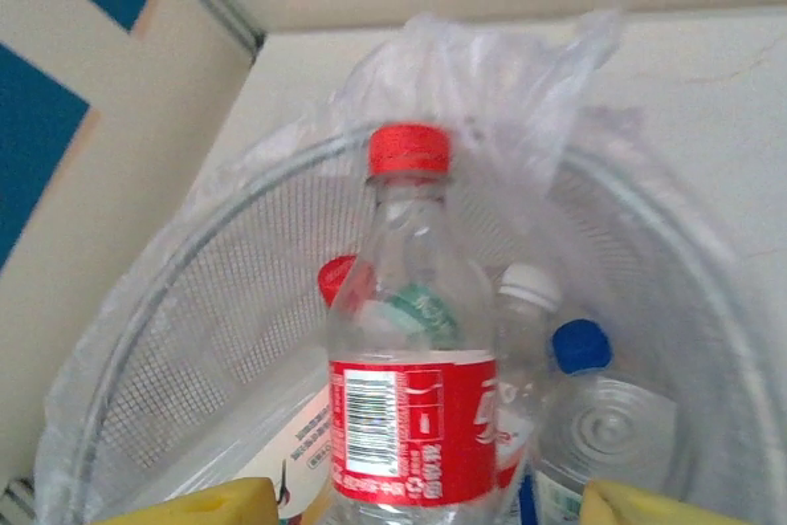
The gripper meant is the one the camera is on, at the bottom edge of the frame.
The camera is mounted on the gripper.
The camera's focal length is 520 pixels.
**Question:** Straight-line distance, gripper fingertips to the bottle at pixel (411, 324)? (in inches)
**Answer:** 3.3 inches

